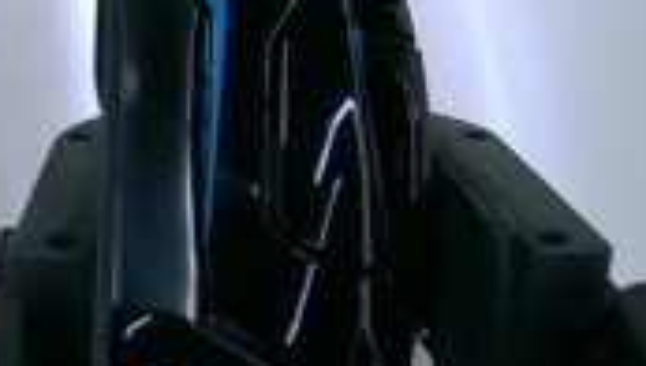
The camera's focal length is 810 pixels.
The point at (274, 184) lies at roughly 74 millimetres from the camera.
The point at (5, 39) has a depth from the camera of 216 millimetres.
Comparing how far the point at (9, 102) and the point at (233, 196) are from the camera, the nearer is the point at (233, 196).
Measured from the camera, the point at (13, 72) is 215 millimetres away.
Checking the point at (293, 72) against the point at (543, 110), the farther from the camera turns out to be the point at (543, 110).
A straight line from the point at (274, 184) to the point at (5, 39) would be 170 millimetres long.
